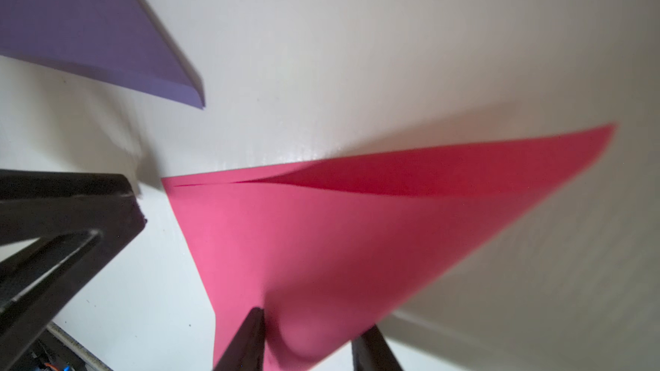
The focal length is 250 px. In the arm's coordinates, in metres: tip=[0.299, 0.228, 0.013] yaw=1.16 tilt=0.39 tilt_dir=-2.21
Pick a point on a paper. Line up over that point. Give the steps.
Paper: at (317, 241)
Spot straight below the gripper: (305, 324)
Gap right in the picture ≈ 0.004 m
Gap up in the picture ≈ 0.036 m
Picture right, in the arm's axes = (cos(yaw), sin(yaw)) = (cos(1.16), sin(1.16)) = (0.399, 0.917)
Picture up, in the arm's axes = (-sin(yaw), cos(yaw)) = (-0.917, 0.399)
Move = gap right × picture right + gap up × picture up = 0.004 × (0.399, 0.917) + 0.036 × (-0.917, 0.399) = (-0.031, 0.018) m
Goal = tip + move = (0.299, 0.228) + (-0.031, 0.018) = (0.268, 0.246) m
Length of the move = √((-0.031)² + 0.018²) = 0.036 m
Already lined up (within 0.02 m)? 0.036 ≥ 0.02, so no
